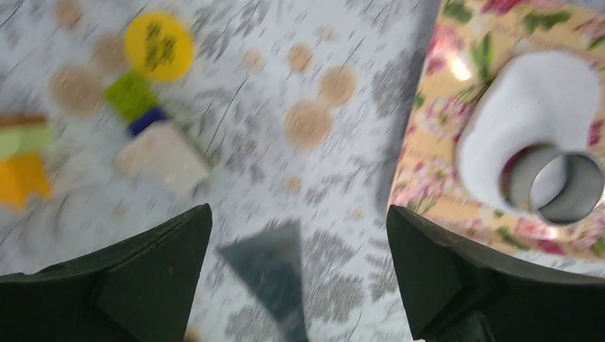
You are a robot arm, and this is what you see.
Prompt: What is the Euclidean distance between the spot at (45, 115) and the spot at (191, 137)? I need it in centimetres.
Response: My estimate is 11.1 cm.

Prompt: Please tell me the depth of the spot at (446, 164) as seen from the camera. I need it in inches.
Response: It's roughly 11.0 in from the lens.

